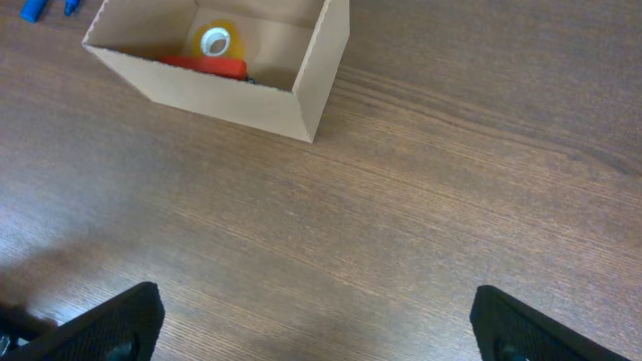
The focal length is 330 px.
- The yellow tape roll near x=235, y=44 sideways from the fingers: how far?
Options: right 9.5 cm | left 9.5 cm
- left 9.5 cm
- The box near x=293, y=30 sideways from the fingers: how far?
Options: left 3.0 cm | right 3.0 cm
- left 3.0 cm
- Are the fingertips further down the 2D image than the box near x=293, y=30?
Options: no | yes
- yes
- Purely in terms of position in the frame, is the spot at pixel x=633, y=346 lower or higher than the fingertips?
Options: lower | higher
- lower
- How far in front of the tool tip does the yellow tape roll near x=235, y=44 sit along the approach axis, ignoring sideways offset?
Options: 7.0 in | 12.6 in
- 12.6 in
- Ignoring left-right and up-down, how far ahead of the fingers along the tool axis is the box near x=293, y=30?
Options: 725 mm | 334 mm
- 334 mm
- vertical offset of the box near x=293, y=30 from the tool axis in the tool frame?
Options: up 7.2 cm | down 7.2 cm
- up 7.2 cm
